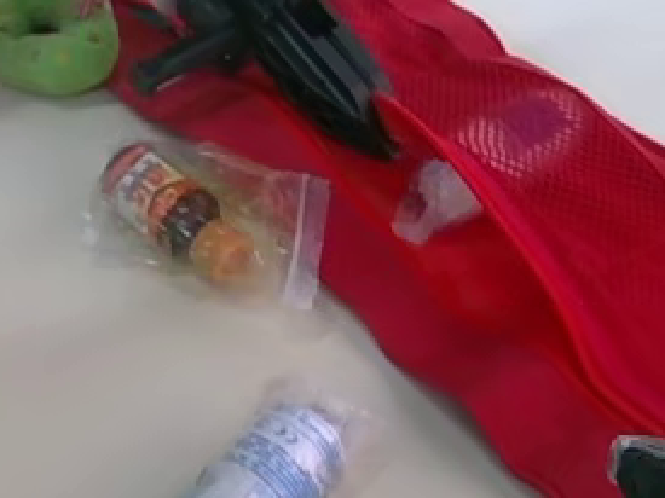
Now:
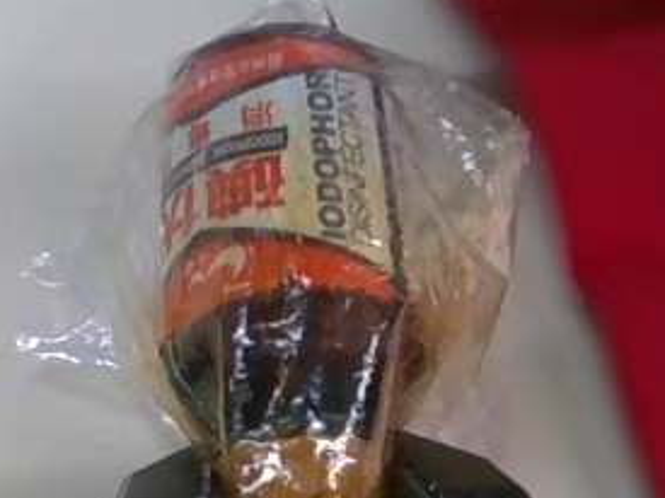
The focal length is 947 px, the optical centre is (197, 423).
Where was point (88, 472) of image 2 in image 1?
[128, 309]
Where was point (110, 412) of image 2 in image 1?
[127, 293]
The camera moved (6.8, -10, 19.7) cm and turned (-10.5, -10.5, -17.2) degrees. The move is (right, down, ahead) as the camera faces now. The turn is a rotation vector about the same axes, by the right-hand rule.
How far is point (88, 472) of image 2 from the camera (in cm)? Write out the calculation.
In image 1: (128, 309)
Lens distortion: small
Corrected for the turn = (128, 309) rotated by (10.5, 10.5, 17.2) degrees = (366, 138)
Disparity in y = 138 - 472 = -334 px
Pixels from centre = 138 - 423 = -285 px
Depth = (focal length * move down - pixels from centre * move ahead) / disparity = (947 * (-10) - (-285) * 19.7) / (-334) = (-9470 - (-5614.5)) / (-334) = -3855.5 / (-334) = 11.5 cm
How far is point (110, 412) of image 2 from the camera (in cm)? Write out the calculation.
In image 1: (127, 293)
Lens distortion: small
Corrected for the turn = (127, 293) rotated by (10.5, 10.5, 17.2) degrees = (371, 121)
Disparity in y = 121 - 412 = -291 px
Pixels from centre = 121 - 423 = -302 px
Depth = (focal length * move down - pixels from centre * move ahead) / disparity = (947 * (-10) - (-302) * 19.7) / (-291) = (-9470 - (-5949.4)) / (-291) = -3520.6 / (-291) = 12.1 cm
